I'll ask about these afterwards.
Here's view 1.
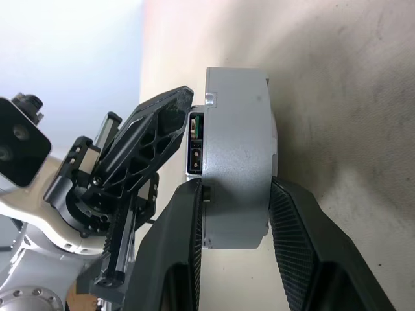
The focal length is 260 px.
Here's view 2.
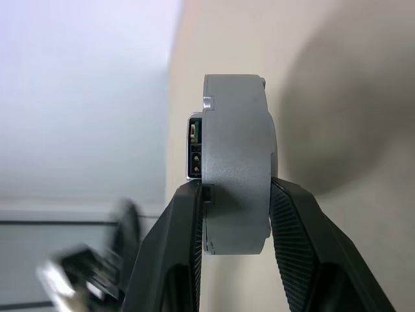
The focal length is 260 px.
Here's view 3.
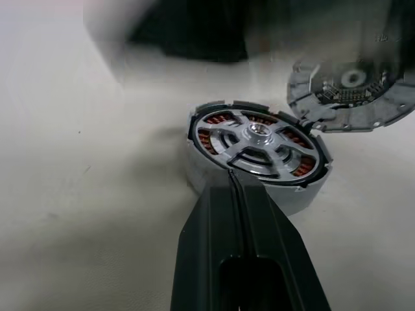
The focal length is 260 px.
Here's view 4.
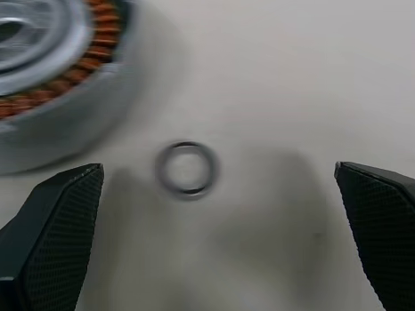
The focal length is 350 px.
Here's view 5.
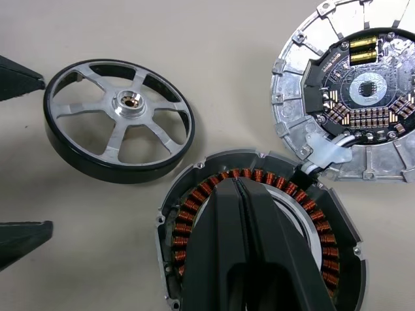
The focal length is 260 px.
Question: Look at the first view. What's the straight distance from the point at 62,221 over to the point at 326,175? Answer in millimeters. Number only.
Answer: 141

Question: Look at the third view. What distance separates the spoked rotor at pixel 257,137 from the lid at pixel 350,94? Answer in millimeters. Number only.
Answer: 53

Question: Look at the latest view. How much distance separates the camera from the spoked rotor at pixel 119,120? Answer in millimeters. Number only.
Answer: 134

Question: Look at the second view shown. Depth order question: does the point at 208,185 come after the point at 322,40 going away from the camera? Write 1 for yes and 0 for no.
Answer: 0

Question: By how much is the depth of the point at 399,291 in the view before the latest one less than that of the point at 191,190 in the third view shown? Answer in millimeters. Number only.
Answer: 69

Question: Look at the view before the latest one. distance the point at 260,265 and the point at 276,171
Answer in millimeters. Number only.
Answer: 31

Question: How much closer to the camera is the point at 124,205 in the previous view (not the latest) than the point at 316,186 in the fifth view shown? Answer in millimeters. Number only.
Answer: 25

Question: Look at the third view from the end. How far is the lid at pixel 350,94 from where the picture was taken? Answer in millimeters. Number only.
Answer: 133

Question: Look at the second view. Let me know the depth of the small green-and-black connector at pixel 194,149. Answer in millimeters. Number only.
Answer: 104

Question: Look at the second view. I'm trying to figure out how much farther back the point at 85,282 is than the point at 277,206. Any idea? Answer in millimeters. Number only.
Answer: 141

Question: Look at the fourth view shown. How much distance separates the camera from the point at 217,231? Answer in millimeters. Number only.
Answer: 107

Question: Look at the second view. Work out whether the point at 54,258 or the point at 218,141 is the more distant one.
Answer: point at 54,258

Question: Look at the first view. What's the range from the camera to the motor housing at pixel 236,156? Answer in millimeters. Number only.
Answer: 88

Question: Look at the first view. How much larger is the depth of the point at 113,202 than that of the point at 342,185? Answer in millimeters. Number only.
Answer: 43

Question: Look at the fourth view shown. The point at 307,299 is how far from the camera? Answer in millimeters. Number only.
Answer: 98

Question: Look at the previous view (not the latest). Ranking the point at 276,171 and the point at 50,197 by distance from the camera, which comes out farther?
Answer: point at 276,171

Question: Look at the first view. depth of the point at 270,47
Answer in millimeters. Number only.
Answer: 158

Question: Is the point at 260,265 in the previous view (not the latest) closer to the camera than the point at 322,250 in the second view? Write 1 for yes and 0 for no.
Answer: 0

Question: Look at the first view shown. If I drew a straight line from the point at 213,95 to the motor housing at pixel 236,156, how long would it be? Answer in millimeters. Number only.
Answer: 27

